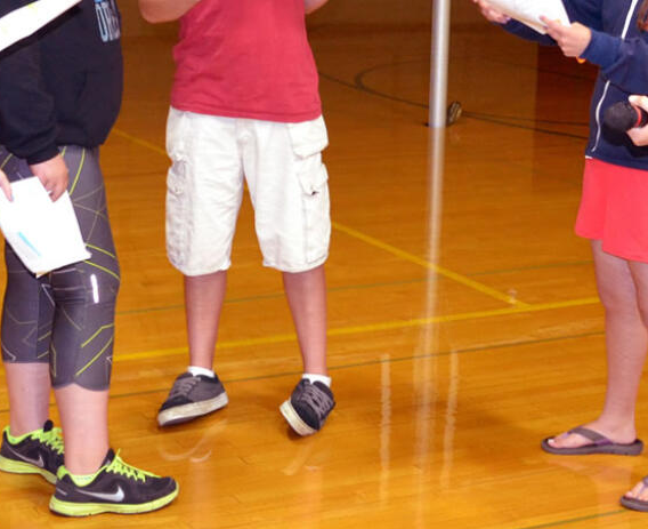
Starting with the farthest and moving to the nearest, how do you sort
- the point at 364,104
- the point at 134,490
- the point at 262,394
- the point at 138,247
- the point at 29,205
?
the point at 364,104
the point at 138,247
the point at 262,394
the point at 134,490
the point at 29,205

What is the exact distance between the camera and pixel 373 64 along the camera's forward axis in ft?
36.5

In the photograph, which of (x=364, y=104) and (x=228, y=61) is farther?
(x=364, y=104)

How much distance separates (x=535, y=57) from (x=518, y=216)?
20.3ft

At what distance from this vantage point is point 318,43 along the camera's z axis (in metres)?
12.3

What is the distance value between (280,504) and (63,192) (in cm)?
95

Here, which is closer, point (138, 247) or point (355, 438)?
point (355, 438)

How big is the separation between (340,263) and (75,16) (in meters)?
2.61

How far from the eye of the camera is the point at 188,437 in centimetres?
390

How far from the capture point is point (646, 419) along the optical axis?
4.10 metres

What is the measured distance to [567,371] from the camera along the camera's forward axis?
4.44m

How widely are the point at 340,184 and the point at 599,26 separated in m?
3.43

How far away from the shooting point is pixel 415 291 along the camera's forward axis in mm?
5224

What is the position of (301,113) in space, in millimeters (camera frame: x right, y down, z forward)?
(-60, -409, 3859)

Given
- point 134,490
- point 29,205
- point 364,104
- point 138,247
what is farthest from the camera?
point 364,104

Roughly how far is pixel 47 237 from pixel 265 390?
4.95ft

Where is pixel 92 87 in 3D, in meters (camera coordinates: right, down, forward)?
(-0.52, -0.40, 3.18)

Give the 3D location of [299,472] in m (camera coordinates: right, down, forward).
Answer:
(-0.06, 0.53, 3.67)

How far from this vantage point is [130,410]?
4081 mm

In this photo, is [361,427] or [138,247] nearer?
[361,427]

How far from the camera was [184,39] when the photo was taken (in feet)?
12.8

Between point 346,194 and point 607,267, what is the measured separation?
3.22m

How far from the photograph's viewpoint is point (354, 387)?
4.29m
